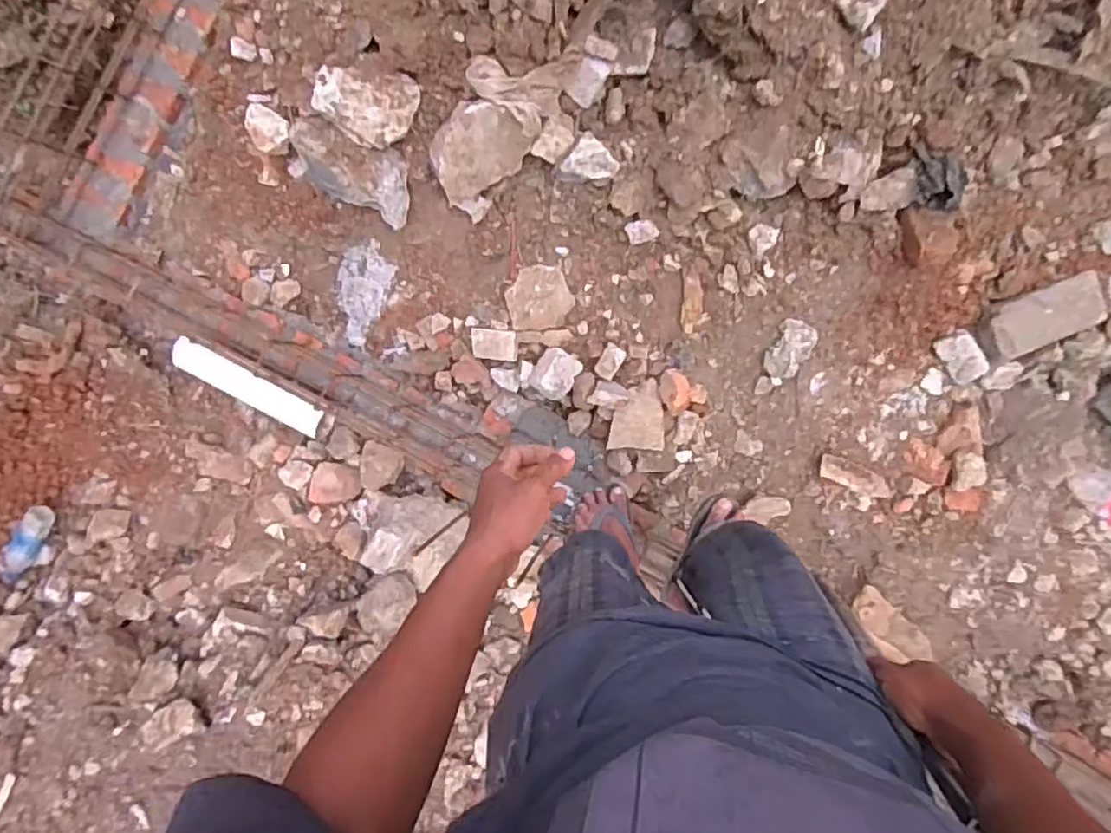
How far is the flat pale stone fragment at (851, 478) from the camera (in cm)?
136.5
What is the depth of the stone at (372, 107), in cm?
126.1
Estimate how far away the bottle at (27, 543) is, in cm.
142.4
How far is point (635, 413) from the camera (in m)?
1.459
